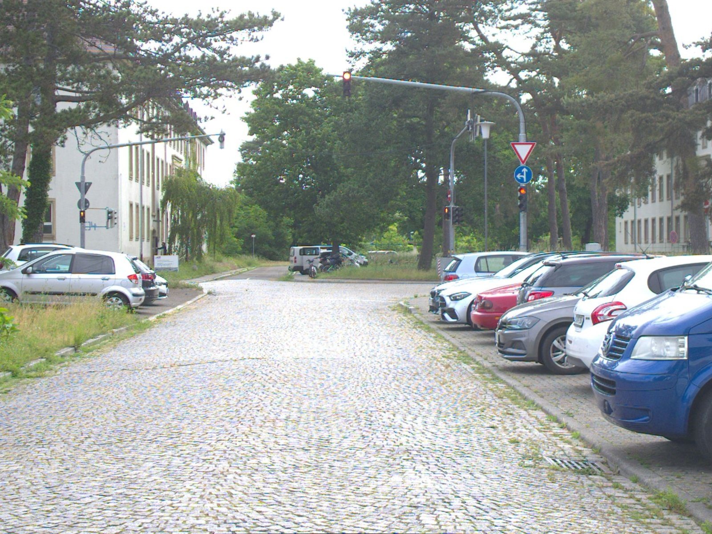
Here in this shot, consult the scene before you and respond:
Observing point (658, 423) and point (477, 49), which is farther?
point (477, 49)

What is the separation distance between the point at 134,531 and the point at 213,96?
144 ft

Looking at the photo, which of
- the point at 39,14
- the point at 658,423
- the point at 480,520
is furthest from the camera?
the point at 39,14

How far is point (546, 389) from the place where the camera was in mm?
17519

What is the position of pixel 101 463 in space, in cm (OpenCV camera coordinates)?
(-184, 142, 1105)

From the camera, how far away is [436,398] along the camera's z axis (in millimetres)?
16061

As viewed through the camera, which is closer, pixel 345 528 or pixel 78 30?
pixel 345 528

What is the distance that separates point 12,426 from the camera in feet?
44.2

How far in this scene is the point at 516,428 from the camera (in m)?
13.7

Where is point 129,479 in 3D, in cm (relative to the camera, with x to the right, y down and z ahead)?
(-151, 141, 1015)

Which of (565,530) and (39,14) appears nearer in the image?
(565,530)

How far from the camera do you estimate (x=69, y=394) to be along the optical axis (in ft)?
54.0

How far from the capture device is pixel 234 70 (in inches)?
2070

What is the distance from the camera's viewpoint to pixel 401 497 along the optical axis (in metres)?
9.75

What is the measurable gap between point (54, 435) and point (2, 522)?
12.8ft

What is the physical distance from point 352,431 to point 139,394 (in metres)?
4.11

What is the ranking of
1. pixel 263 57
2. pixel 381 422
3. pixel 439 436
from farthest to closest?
1. pixel 263 57
2. pixel 381 422
3. pixel 439 436

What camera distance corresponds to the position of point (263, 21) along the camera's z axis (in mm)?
54240

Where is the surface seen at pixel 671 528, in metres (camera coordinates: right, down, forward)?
(1.86, 1.53, 9.02)

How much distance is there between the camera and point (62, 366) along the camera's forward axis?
796 inches

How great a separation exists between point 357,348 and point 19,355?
5871mm

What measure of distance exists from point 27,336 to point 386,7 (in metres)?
58.1

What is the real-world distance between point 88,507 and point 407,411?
595 cm
